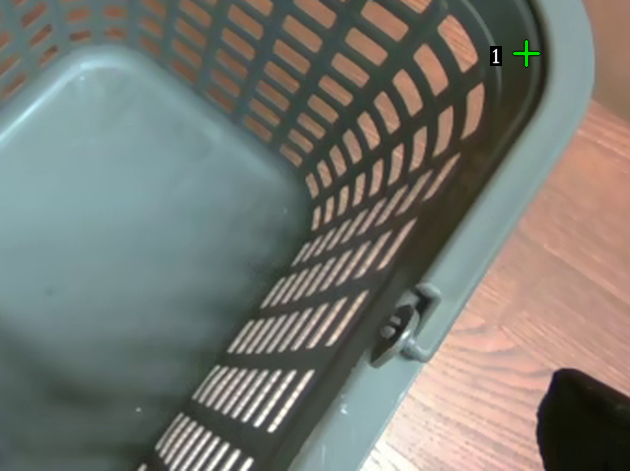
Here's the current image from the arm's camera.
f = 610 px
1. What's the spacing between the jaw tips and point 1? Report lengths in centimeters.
19.1
